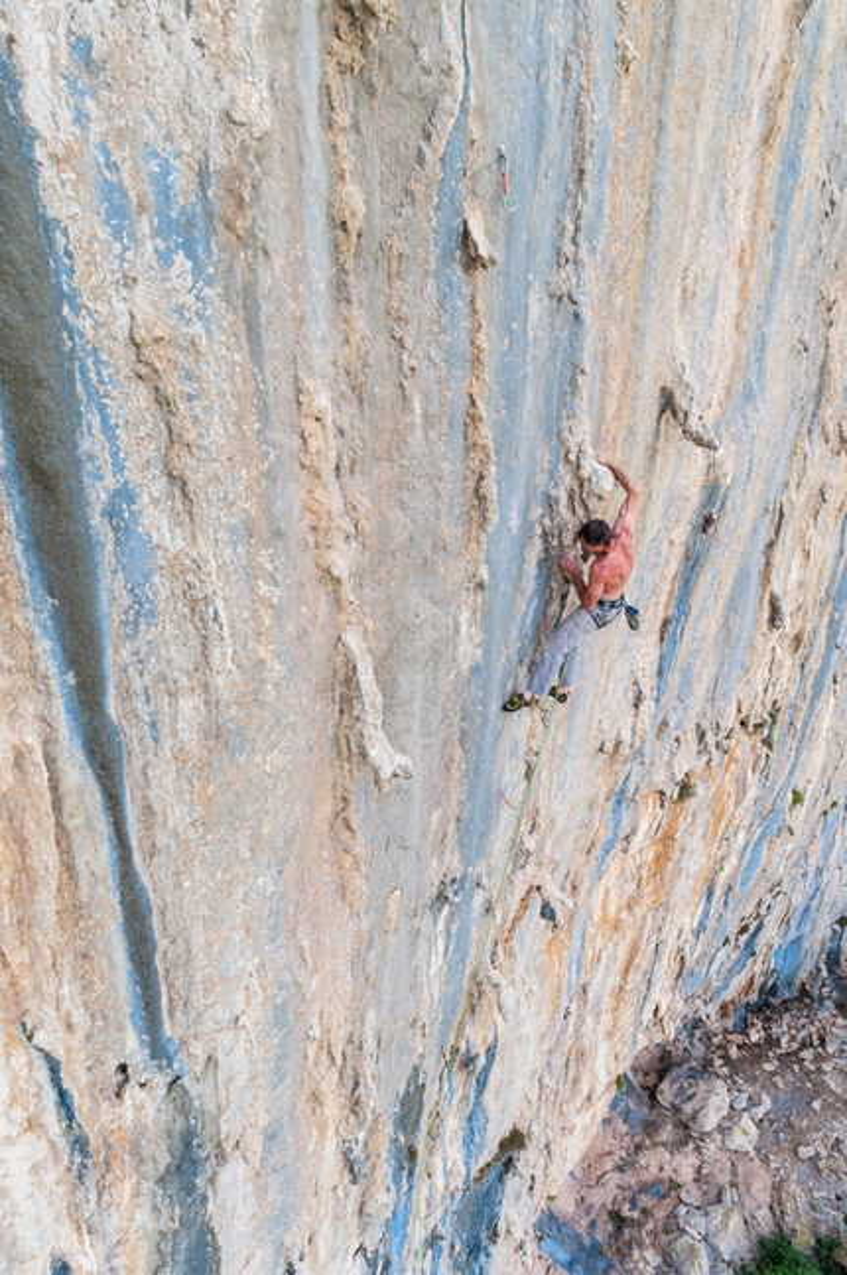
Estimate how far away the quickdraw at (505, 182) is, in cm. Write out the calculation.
Edge pixels: (500, 145), (509, 212)
Actual size ≈ 28.2 cm
Size in pixels = sqrt((509 - 500)^2 + (212 - 145)^2) = 68 px
Focal length ≈ 730 px
Depth = focal length * actual size / size in pixels = 730 * 28.2 / 68 = 302.7 cm
